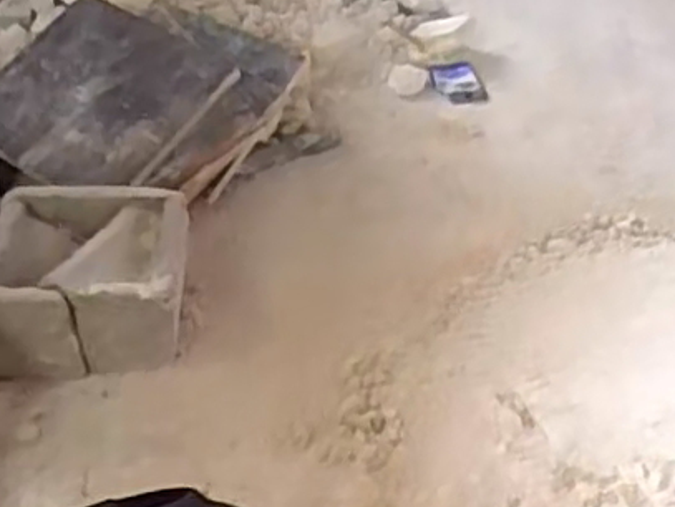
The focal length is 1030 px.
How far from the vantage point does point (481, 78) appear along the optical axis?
1566 millimetres

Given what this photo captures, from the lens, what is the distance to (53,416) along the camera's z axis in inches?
37.20

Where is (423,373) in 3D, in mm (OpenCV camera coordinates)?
(84, 117, 1008)

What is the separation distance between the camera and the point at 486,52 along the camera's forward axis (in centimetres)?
160.4

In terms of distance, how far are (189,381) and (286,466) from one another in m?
0.135

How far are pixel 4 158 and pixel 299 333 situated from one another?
14.81 inches

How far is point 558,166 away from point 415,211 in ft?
0.705

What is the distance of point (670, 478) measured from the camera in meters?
0.858

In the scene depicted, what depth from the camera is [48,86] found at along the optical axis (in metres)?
1.154

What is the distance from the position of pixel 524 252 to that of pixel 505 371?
26.2 cm

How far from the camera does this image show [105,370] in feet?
3.238

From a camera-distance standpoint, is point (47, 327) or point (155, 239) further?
point (155, 239)

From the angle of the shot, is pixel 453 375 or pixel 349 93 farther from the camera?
pixel 349 93

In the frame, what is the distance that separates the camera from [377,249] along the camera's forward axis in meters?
1.153

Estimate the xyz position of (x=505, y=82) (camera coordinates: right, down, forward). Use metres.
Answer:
(0.251, -0.258, 1.558)

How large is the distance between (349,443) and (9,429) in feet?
1.017

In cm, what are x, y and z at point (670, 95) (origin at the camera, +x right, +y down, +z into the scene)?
(49.4, -23.5, 153.9)

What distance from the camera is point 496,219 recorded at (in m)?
1.283

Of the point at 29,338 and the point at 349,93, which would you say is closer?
the point at 29,338

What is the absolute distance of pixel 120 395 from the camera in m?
0.972

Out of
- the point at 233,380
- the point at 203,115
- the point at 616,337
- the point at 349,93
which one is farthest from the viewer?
the point at 349,93

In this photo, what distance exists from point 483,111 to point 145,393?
731 mm

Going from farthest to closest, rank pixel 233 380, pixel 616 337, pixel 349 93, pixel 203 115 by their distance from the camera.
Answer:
pixel 349 93, pixel 203 115, pixel 233 380, pixel 616 337
